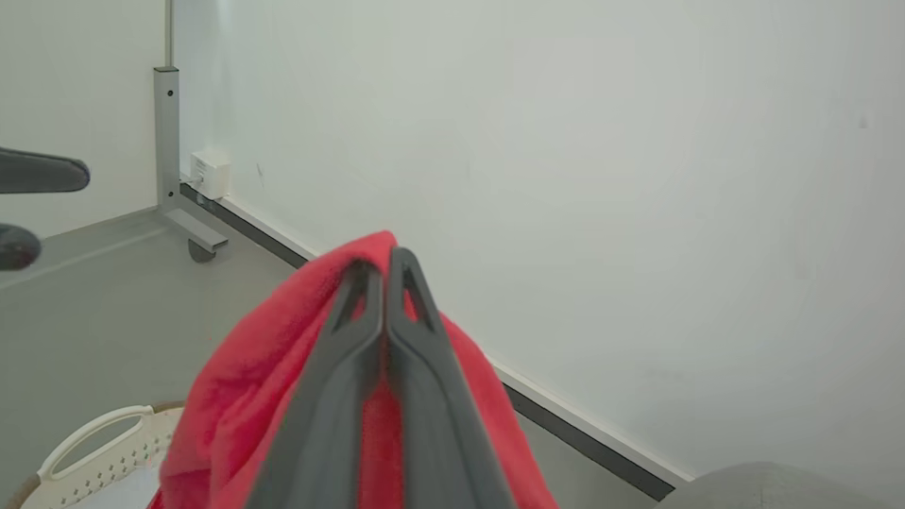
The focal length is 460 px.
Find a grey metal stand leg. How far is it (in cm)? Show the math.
Pixel: (206, 240)
Endpoints: (154, 91), (203, 262)
Size in the image = √((203 − 154)² + (262 − 91)²) = 178 px
Physical size ≈ 34.7 cm
Distance from the camera = focal length × physical size ÷ size in the image = 460 × 34.7 ÷ 178 = 89.7 cm
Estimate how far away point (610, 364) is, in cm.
69.6
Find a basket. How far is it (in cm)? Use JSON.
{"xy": [55, 490], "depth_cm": 42.4}
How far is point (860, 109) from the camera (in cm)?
45.2
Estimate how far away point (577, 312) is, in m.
0.699
